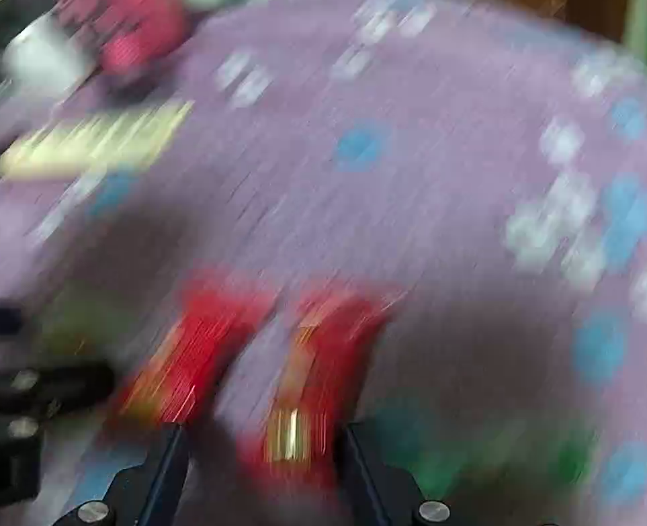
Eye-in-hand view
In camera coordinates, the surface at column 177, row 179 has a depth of 20.0 cm.
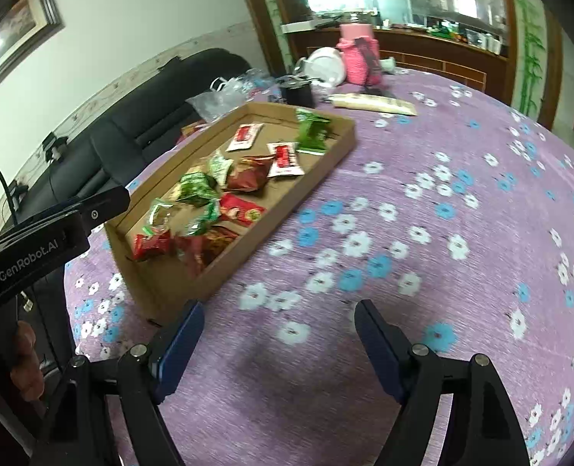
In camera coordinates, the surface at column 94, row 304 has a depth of 20.9 cm.
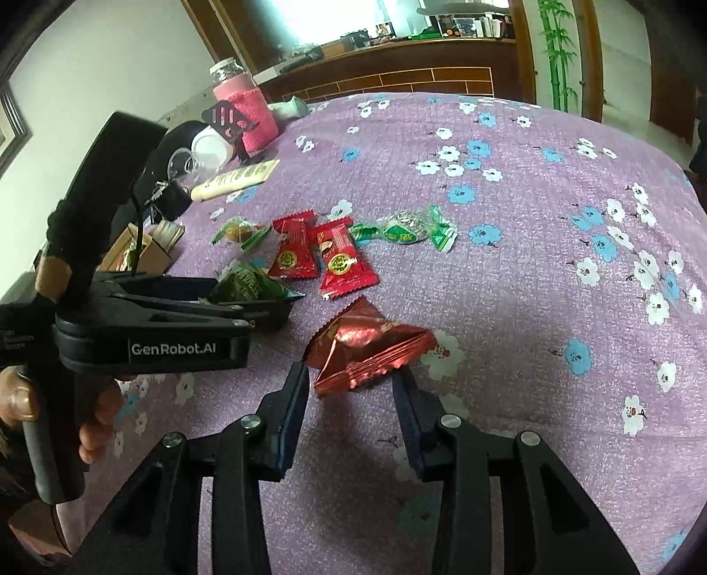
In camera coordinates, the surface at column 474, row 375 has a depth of 11.5 cm.
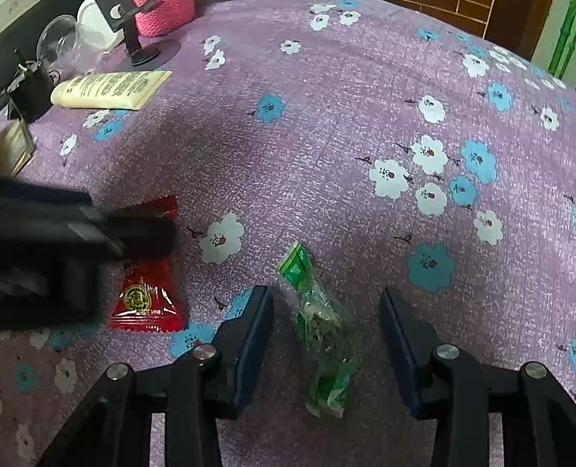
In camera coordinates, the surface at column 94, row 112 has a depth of 21.8 cm.
